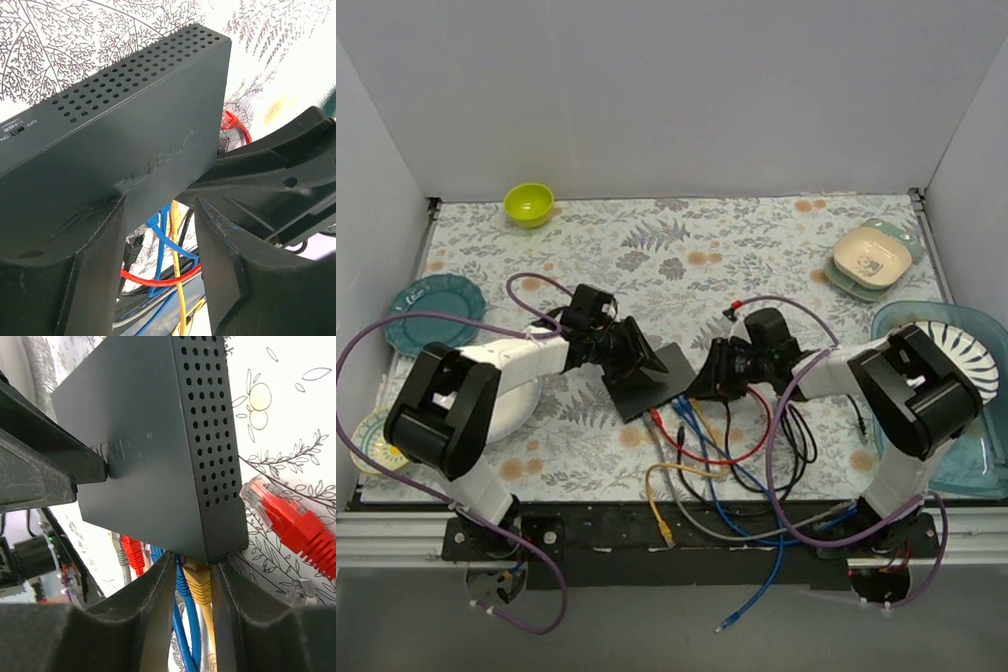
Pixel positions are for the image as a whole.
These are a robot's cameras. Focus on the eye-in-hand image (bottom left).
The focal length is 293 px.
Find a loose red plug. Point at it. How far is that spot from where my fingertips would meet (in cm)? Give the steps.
Where the fingertips would meet: pixel (192, 555), depth ≈ 14.9 cm
Loose red plug: pixel (285, 518), depth ≈ 9.7 cm
Ahead = object depth - fingertip depth = 9.7 - 14.9 = -5.2 cm
Right of the fingertips ≈ 3.1 cm
Down from the fingertips ≈ -1.9 cm
Straight-line distance = √(ahead² + right² + down²) = √((-5.2)² + 3.1² + (-1.9)²) = 6.3 cm
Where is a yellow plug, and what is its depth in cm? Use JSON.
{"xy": [197, 588], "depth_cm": 15.0}
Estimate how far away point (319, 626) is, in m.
0.033
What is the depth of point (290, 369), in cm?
9.4
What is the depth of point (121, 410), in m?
0.138
